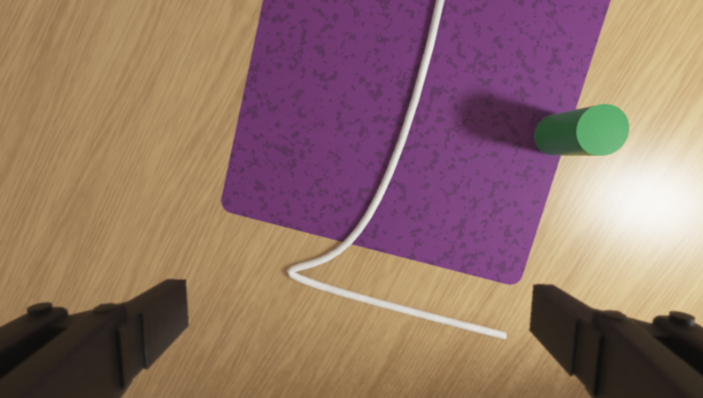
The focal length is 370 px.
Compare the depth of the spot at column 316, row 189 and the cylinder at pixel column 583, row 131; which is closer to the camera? The cylinder at pixel column 583, row 131
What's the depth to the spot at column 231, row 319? Roughly 0.377 m
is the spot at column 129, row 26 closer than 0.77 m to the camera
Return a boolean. True
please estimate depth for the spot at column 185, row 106 Roughly 0.354 m
